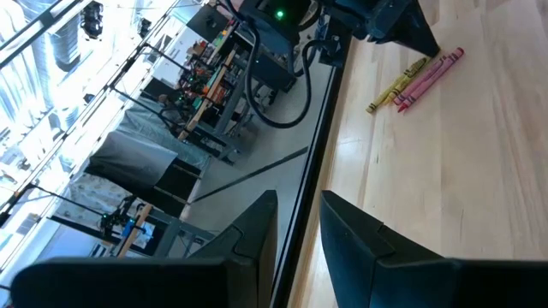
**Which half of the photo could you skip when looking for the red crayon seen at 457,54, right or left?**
left

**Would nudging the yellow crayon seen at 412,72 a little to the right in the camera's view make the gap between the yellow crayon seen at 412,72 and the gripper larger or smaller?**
larger

